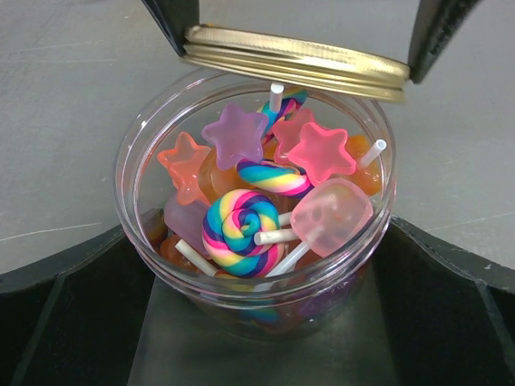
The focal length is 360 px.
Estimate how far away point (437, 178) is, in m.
0.16
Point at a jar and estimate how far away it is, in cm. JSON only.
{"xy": [291, 303], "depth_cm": 9.3}
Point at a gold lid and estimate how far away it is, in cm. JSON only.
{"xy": [291, 61], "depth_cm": 10.1}
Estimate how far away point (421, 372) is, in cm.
10.1
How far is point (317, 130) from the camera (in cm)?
11.4
